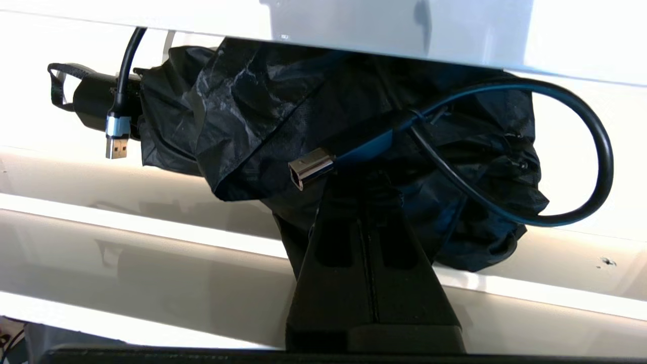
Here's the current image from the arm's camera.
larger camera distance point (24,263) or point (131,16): point (24,263)
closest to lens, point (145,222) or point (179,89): point (179,89)
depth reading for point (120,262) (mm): 185
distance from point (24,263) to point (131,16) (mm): 171
